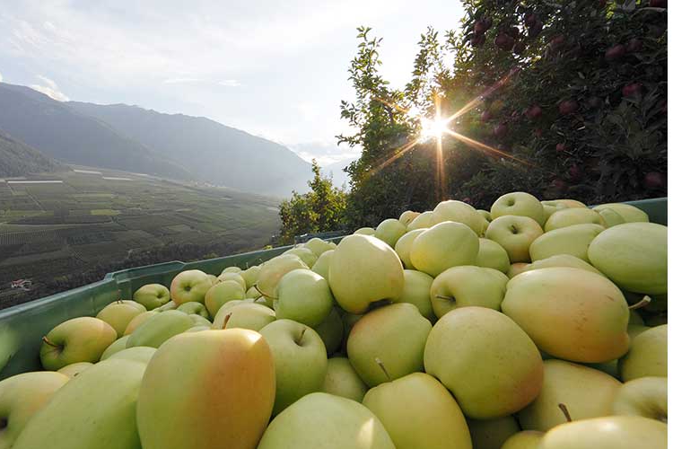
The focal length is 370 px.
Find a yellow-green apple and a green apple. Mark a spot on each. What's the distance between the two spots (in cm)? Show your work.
Yellow-green apple: at (484, 362), depth ≈ 24.8 cm
Green apple: at (570, 313), depth ≈ 26.4 cm
Difference across the image ≈ 7.3 cm
Depth difference = 26.4 - 24.8 = 1.6 cm
Straight-line distance = √(difference across the image² + depth difference²) = √(7.3² + 1.6²) = 7.5 cm
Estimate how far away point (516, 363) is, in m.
0.244
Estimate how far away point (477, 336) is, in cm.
25.4
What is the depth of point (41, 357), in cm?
38.1
